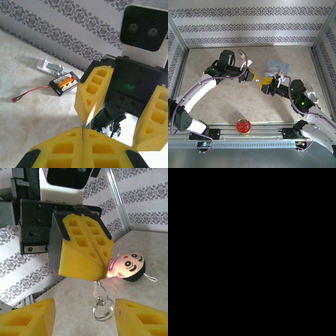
The approach-axis offset between the TCP and the small doll at (128, 267) is 0.336 m.
Relative to the end effector, the small doll at (128, 267) falls on the right.
